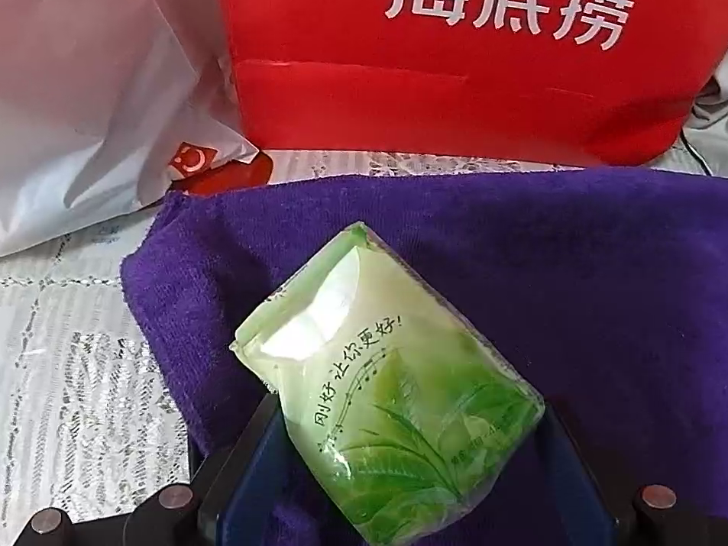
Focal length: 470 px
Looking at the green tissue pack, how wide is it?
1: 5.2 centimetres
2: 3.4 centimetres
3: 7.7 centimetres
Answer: 1
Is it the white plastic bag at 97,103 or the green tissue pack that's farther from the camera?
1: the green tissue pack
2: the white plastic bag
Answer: 2
